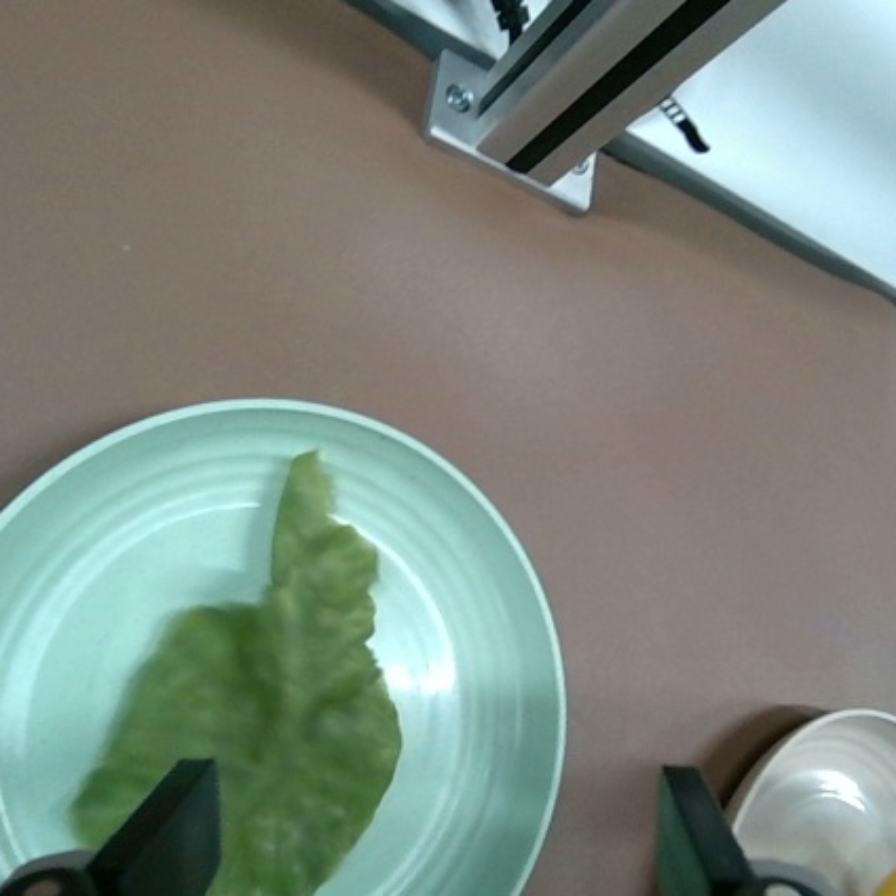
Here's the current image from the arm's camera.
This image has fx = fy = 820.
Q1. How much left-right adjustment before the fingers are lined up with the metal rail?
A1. 0.045 m to the right.

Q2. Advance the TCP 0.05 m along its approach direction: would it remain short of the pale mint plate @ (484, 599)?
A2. Yes.

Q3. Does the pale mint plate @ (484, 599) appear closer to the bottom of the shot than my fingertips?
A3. No.

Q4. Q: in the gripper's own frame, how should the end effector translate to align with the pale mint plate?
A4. 0.008 m to the right, 0.016 m up.

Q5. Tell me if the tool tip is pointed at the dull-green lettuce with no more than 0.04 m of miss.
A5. No.

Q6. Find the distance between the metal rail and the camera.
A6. About 0.281 m.

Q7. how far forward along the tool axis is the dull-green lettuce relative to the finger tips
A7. About 0.086 m.

